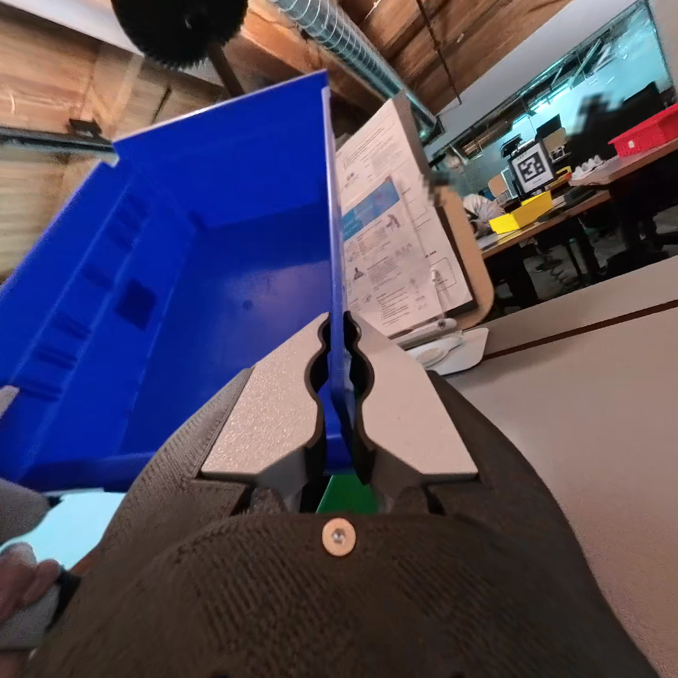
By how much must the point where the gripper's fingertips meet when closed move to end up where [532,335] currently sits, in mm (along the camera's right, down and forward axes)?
(319, 9, 316)

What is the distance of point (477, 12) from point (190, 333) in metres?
5.950

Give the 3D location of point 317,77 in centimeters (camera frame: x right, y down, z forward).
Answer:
(-1.7, -21.5, 23.4)

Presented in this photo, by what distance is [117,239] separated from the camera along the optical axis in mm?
250

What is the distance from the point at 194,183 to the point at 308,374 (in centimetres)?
30.5

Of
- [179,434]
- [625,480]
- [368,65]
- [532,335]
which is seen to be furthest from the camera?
[368,65]

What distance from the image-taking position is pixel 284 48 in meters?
2.422

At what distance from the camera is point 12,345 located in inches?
6.89

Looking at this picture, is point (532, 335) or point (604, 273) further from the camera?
point (604, 273)

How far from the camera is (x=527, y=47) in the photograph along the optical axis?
4.992 m

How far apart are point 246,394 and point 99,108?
3725 millimetres

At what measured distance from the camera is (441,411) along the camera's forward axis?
79 mm

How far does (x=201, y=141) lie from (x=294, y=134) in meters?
0.089

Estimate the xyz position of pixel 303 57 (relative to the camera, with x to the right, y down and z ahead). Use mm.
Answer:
(-326, -2589, 2612)

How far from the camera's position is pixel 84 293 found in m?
0.218

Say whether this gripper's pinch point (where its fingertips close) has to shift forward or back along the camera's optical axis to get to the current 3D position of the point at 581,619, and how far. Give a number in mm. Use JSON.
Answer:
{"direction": "back", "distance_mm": 110}

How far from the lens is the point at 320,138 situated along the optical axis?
26.9 centimetres

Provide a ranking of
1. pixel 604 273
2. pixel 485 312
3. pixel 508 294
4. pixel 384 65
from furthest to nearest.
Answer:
pixel 384 65
pixel 508 294
pixel 604 273
pixel 485 312

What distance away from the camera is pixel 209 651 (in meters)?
0.038

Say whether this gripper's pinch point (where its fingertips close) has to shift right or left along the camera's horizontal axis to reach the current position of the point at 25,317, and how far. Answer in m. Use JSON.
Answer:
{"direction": "left", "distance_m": 0.202}

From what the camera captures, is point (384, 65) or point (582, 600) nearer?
point (582, 600)

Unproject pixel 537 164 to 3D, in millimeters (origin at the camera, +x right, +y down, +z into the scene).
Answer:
(1423, -1250, 2041)

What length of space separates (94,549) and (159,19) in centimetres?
137.7

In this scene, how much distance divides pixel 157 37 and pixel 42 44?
2233 mm

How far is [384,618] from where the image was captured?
1.61 inches

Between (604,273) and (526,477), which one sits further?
(604,273)

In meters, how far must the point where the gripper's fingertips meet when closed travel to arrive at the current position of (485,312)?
0.328
